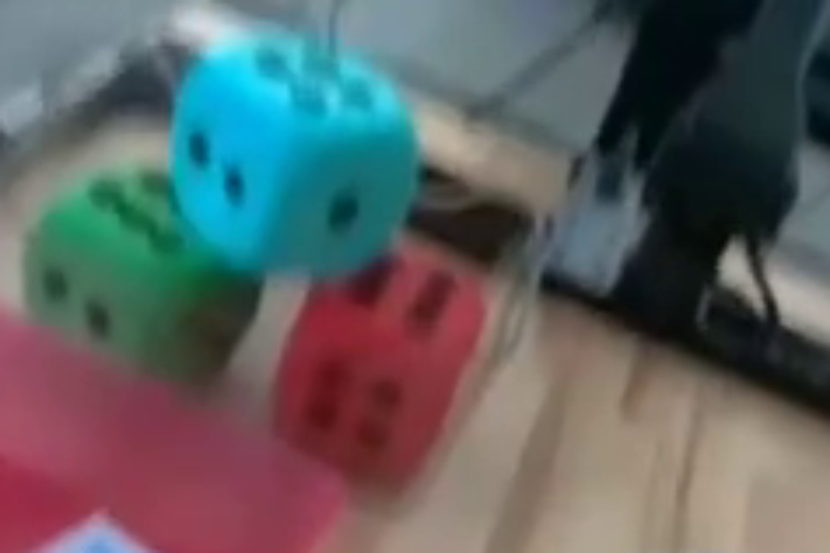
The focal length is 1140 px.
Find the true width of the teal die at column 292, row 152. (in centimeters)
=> Somewhere near 10.7 cm.
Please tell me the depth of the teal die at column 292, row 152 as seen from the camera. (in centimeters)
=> The camera is 46.0 cm from the teal die at column 292, row 152.
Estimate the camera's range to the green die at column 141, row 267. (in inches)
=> The camera is 19.1 in from the green die at column 141, row 267.
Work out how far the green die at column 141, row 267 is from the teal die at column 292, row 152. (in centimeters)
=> Around 8.7 cm.
